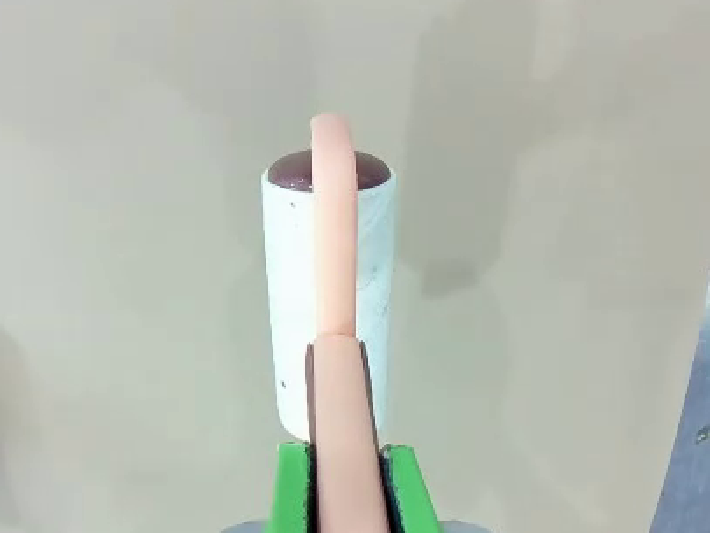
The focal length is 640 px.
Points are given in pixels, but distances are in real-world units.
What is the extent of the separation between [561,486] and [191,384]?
0.23 meters

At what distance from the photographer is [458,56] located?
299mm

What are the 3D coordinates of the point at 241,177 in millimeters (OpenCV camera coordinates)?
(-62, -49, 342)

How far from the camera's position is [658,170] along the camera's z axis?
289 millimetres

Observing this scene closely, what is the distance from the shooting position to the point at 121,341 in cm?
39.1

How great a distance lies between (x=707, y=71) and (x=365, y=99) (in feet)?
0.57

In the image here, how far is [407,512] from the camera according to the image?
118mm

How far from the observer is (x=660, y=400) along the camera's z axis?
317 millimetres

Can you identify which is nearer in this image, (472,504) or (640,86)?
(640,86)

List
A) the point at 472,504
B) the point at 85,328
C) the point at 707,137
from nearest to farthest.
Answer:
the point at 707,137 → the point at 472,504 → the point at 85,328

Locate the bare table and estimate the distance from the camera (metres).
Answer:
[67,104], 0.357 metres

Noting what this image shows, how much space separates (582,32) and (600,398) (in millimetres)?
193

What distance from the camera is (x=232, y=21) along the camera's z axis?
321mm

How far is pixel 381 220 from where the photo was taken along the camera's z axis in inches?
7.66

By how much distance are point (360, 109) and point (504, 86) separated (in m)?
0.07

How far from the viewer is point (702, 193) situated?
0.937 ft

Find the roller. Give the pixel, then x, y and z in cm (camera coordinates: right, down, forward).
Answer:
(328, 277), at (-0.7, 0.3, 17.9)

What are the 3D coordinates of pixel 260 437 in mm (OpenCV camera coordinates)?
(-60, 106, 383)
